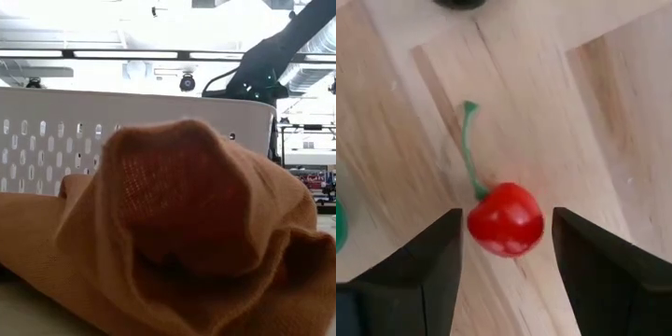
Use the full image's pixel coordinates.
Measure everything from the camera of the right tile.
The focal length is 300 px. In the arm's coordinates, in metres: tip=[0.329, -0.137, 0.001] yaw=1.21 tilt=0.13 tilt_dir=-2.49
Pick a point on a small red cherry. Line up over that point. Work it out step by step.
Small red cherry: pixel (504, 219)
Where the gripper would land: (512, 219)
Offset right in the picture: about -0.002 m
Offset up in the picture: about 0.002 m
Picture right, in the arm's axes = (cos(yaw), sin(yaw)) = (cos(1.21), sin(1.21)) = (0.353, 0.936)
Picture up, in the arm's axes = (-sin(yaw), cos(yaw)) = (-0.936, 0.353)
Move = offset right * picture right + offset up * picture up = -0.002 * (0.353, 0.936) + 0.002 * (-0.936, 0.353) = (-0.003, -0.001) m
Target = tip + move = (0.329, -0.137) + (-0.003, -0.001) = (0.326, -0.138) m
Distance to move = sqrt((-0.003)^2 + (-0.001)^2) = 0.003 m
Lined up already (within 0.02 m)? 0.003 < 0.02, so yes
